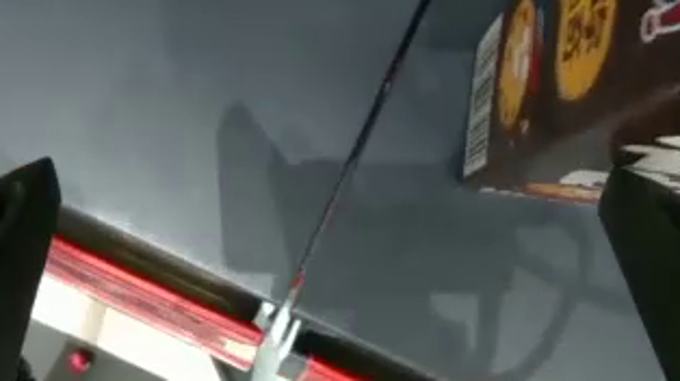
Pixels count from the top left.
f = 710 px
What's the depth to the red strip seen at (137, 284)? Reply in plain English. -> About 212 millimeters.
Which is the far one, point (432, 16) or point (622, 76)? Reply in plain English. -> Point (432, 16) is further away.
If I'm looking through this camera, how far away is point (304, 42)? Reply in plain English. -> Point (304, 42) sits about 211 millimeters away.
In the actual world, point (289, 130) is how far from the red strip seen at (137, 284)? Reply in plain English. -> Best guess: 66 millimeters.
How much is the distance from point (265, 327) to point (9, 48)? Reply in plain English. -> I get 115 millimeters.
